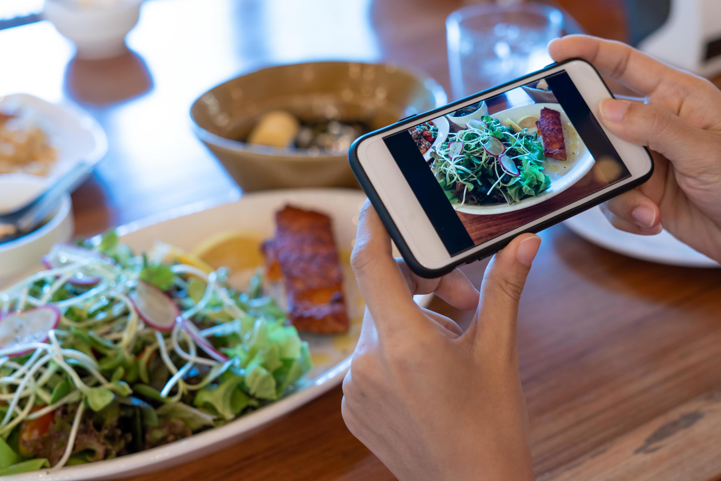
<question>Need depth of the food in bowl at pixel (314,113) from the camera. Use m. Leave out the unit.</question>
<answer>0.621</answer>
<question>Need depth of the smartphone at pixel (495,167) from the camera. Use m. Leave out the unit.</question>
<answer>0.358</answer>
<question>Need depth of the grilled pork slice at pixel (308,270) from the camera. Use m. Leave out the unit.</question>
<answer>0.488</answer>
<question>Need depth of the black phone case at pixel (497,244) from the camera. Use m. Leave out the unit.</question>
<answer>0.350</answer>
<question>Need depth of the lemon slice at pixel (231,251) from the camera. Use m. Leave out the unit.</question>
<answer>0.509</answer>
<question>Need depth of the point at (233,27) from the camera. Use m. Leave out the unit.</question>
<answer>0.785</answer>
